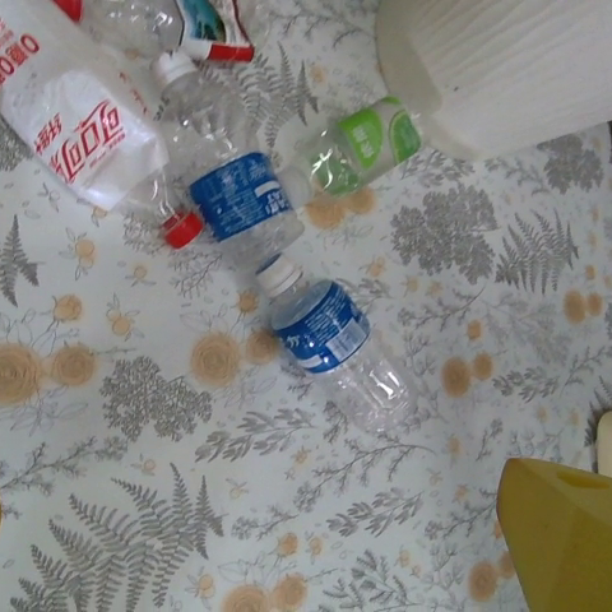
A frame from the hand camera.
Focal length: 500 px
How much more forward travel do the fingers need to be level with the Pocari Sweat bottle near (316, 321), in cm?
24.9 centimetres

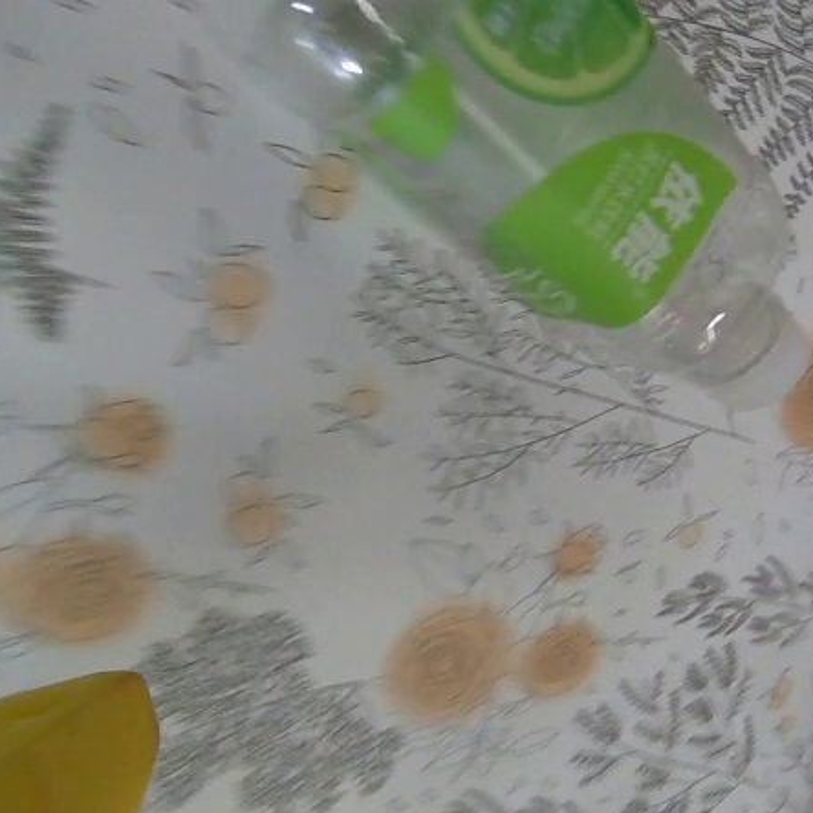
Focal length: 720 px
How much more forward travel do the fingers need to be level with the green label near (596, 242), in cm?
8.7 centimetres

